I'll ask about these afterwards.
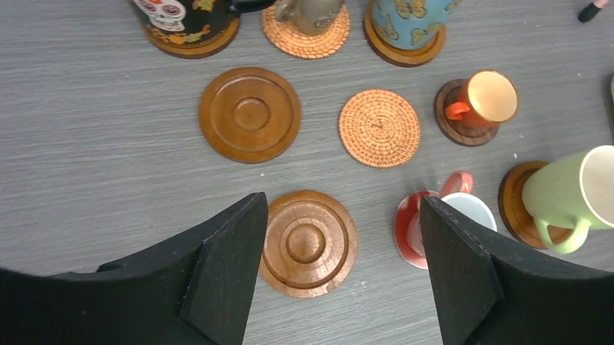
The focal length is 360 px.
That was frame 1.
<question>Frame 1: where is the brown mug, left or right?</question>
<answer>right</answer>
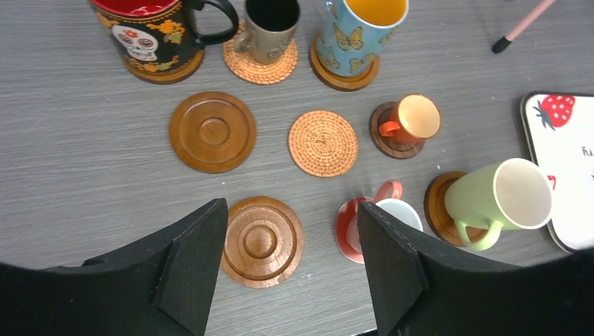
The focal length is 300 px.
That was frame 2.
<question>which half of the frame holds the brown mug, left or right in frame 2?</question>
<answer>right</answer>
